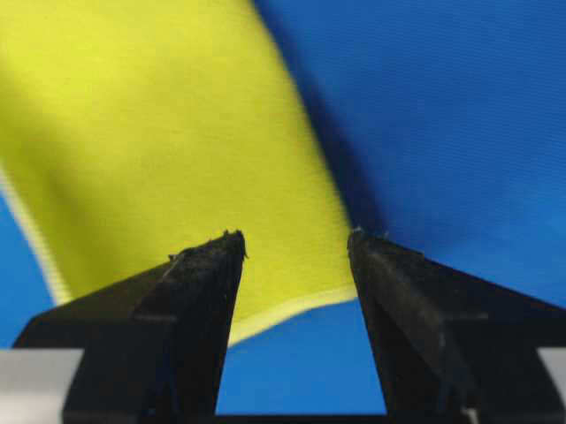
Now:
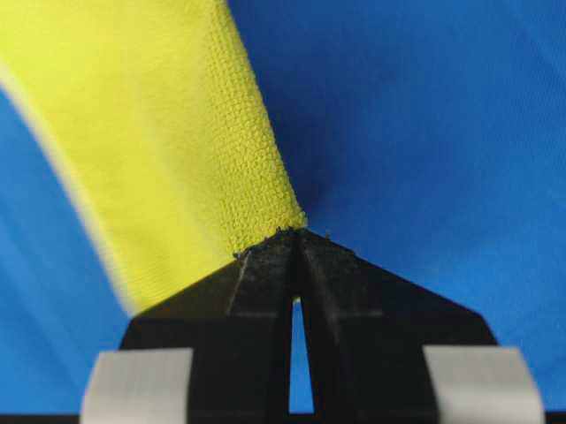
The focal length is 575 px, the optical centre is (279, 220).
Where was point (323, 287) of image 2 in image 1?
on the gripper
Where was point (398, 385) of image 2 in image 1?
on the gripper
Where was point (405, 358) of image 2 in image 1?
on the gripper
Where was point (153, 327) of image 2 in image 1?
on the gripper
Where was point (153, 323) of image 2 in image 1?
on the gripper
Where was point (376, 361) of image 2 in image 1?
on the gripper
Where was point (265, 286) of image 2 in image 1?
on the gripper
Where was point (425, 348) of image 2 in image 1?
on the gripper
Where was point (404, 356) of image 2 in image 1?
on the gripper
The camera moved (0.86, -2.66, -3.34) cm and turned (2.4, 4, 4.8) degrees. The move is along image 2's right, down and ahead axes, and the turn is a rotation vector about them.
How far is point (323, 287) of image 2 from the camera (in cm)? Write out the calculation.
In image 1: it moves with the camera, so can't triangulate
Depth ≈ 10.6 cm
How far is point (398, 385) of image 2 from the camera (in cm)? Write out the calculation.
In image 1: it moves with the camera, so can't triangulate
Depth ≈ 7.7 cm
